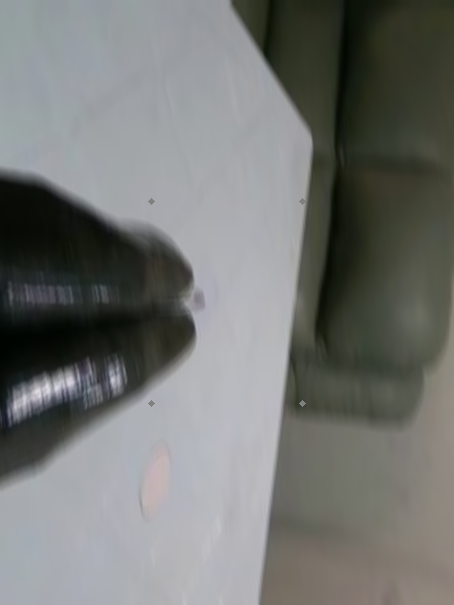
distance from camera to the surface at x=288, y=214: 74.0 cm
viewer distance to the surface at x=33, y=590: 29.0 cm
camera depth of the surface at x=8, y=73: 21.5 cm
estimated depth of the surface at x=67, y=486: 30.6 cm
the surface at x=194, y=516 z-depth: 50.8 cm
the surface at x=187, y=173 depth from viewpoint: 39.6 cm
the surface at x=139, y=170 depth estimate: 33.0 cm
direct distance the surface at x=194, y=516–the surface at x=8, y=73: 41.3 cm
